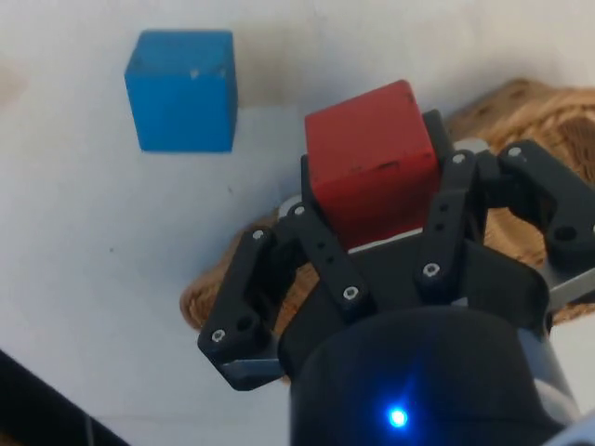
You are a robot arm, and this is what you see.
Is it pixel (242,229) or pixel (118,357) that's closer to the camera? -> Pixel (242,229) is nearer.
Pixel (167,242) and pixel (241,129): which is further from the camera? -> Farther: pixel (167,242)
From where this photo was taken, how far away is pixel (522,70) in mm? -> Estimated at 331 millimeters.
